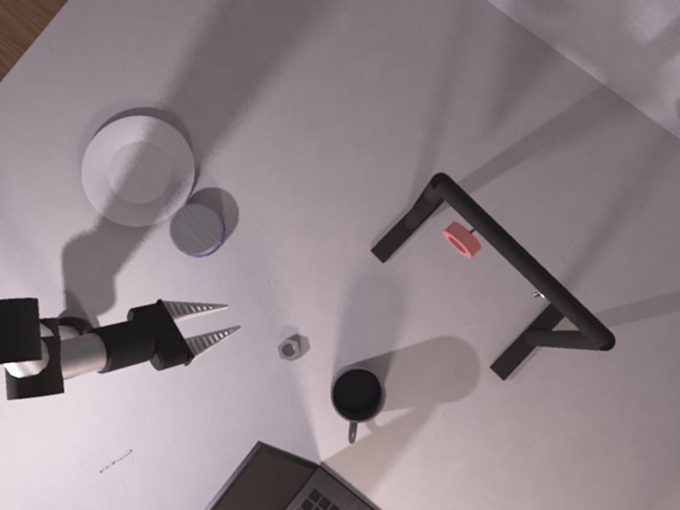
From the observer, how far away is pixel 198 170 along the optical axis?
123.2cm

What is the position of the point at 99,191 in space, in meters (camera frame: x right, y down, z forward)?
(-0.389, -0.102, 1.215)

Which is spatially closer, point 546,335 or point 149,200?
point 546,335

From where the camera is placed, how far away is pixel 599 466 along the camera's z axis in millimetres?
1194

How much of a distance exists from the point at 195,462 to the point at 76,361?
1.538 feet

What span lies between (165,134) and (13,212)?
27.7cm

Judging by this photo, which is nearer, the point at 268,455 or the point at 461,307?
the point at 268,455

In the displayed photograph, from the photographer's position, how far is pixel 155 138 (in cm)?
122.9

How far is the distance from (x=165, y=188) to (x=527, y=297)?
0.615 meters

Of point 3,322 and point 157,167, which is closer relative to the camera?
point 3,322

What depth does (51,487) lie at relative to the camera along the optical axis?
117.8 centimetres

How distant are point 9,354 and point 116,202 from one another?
0.571 m

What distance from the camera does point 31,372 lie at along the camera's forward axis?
2.396ft

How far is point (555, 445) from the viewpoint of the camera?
119.6cm

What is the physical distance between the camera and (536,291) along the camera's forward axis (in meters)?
1.221

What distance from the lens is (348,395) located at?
1.195 meters

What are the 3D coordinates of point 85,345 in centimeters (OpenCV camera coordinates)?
(-26.6, 9.5, 78.5)
